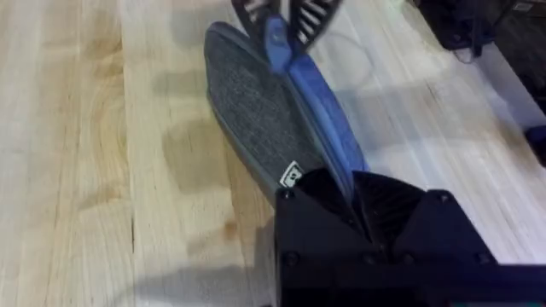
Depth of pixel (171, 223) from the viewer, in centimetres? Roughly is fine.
around 28 cm
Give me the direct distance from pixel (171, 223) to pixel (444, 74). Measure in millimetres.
around 349 mm
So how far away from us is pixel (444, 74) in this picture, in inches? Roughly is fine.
around 15 in
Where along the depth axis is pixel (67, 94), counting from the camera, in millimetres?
around 336 mm
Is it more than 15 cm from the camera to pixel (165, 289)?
yes
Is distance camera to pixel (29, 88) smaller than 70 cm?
yes
